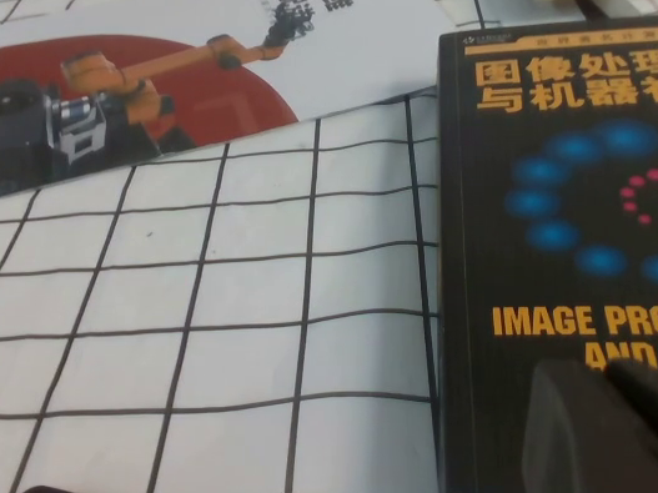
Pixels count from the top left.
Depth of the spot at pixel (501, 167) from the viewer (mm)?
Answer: about 319 millimeters
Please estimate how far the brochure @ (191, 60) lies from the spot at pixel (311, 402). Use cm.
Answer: about 28.7 centimeters
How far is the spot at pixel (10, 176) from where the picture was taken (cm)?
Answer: about 41.5 centimeters
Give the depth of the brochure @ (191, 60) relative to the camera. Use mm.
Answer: about 488 millimeters
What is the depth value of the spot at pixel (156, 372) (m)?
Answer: about 0.299 meters
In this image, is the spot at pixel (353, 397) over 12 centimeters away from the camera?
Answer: yes
